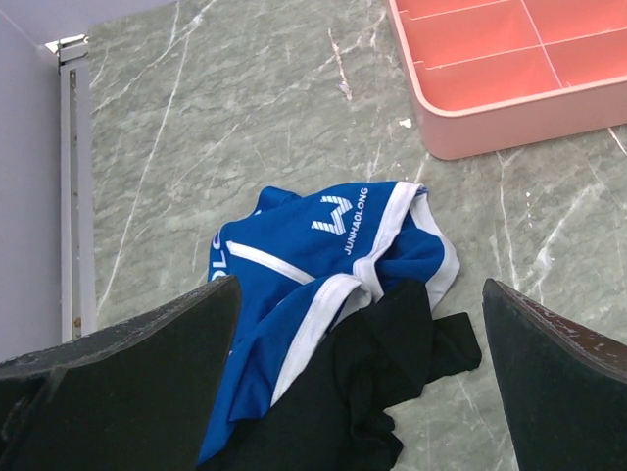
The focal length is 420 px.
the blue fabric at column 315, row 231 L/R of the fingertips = left
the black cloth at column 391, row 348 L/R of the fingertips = right
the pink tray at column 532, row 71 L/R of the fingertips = right
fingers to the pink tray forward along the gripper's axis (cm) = 27.0
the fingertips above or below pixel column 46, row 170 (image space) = below
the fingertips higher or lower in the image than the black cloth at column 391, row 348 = higher
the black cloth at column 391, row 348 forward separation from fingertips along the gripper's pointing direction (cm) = 4.7
